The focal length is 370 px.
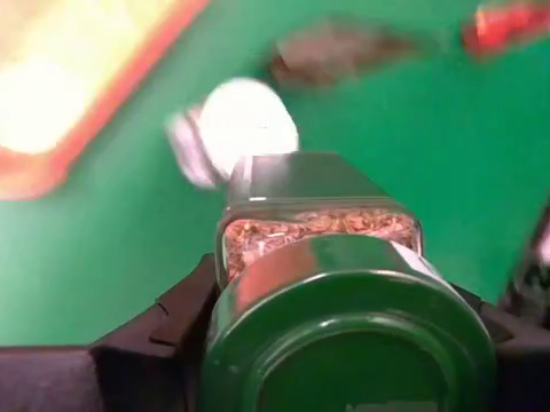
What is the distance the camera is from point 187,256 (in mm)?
285

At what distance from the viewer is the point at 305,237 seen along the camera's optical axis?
7.8 cm

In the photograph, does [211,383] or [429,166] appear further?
[429,166]

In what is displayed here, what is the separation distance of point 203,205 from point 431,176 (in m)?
0.24

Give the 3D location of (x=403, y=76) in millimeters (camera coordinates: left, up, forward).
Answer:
(-123, 124, 355)

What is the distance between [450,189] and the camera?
1.293ft

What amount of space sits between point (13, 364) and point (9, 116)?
0.25 m

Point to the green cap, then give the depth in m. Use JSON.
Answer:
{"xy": [245, 345], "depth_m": 0.055}

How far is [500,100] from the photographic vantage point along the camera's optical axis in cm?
41.4

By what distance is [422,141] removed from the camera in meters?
0.37

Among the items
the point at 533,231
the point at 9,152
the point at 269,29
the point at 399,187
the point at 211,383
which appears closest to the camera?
the point at 211,383

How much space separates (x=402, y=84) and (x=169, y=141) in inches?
8.94

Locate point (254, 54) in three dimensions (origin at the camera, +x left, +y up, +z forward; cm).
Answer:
(1.6, 12.0, 29.3)

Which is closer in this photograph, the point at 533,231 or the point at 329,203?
the point at 329,203

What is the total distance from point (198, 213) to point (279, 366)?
23.8 centimetres

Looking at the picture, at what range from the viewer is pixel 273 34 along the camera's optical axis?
0.977 ft

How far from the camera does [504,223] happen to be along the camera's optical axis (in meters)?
0.43

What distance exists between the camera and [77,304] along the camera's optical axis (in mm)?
256

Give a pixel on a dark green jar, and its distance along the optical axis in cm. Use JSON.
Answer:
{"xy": [342, 333], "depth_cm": 5.5}
